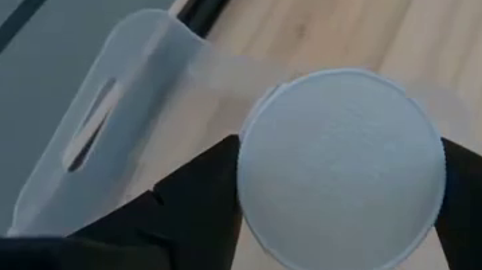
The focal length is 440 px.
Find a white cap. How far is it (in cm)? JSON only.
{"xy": [341, 155], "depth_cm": 8.9}
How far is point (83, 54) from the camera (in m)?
1.334
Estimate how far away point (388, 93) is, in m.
0.091
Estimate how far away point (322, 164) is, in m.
0.089
